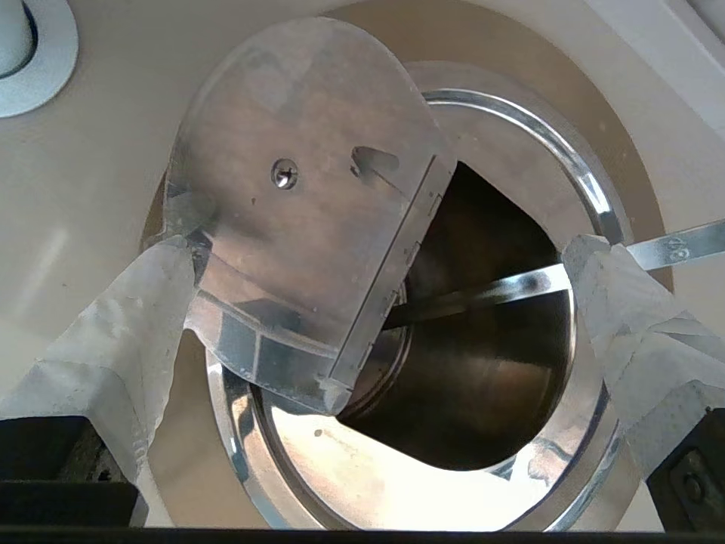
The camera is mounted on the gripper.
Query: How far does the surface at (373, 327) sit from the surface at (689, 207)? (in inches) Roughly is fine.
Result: My estimate is 10 inches.
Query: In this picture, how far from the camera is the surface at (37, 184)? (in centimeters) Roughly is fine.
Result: Roughly 16 centimeters from the viewpoint.
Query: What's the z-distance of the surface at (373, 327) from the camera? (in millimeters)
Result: The camera is 213 millimeters from the surface at (373, 327).
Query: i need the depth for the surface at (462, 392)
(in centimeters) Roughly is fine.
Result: Looks like 25 centimeters.
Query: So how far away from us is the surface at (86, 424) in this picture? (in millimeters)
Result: 71 millimeters, roughly.
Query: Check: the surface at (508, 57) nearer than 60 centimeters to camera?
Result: yes
